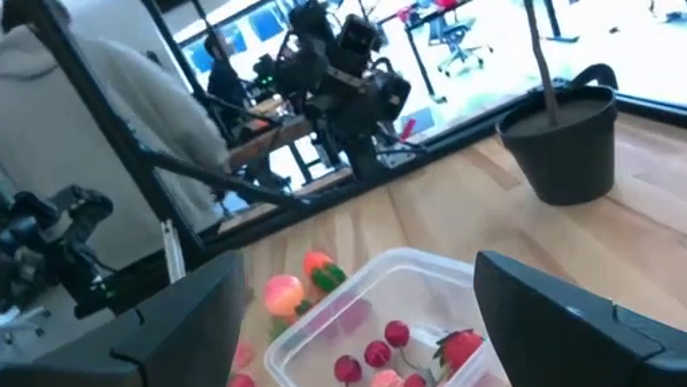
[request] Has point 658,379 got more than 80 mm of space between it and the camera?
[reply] No
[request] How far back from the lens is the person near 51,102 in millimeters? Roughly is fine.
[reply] Approximately 853 mm
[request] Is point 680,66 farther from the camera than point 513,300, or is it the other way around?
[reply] Point 680,66
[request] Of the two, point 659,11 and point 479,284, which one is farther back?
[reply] Point 659,11
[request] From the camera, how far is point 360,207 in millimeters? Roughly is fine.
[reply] Approximately 742 mm
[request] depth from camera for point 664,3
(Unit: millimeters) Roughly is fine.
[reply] Approximately 3948 mm
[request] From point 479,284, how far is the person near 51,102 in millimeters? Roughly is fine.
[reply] Approximately 990 mm
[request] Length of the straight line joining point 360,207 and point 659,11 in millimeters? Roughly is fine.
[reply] Approximately 4652 mm
